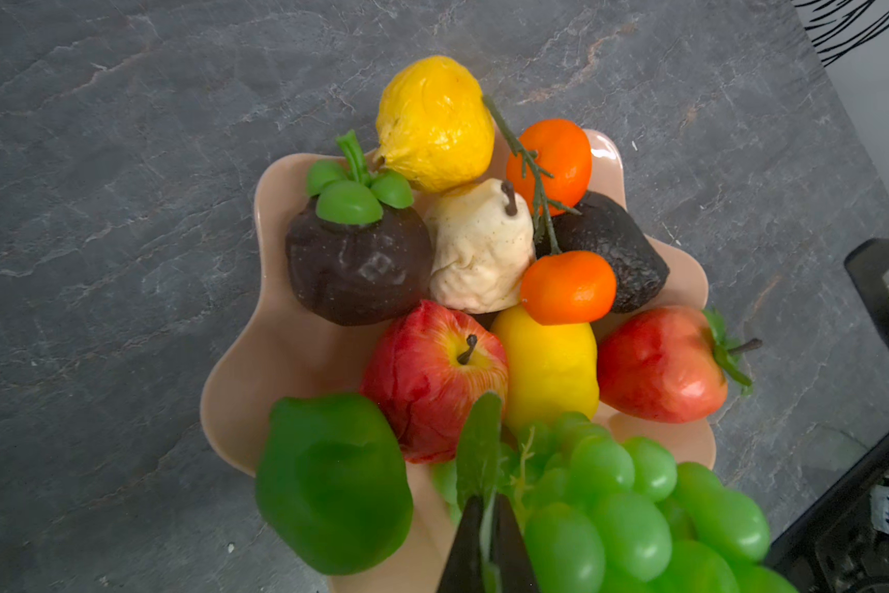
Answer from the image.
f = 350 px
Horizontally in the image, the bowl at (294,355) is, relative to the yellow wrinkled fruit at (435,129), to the left.
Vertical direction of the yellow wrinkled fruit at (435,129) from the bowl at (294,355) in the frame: up
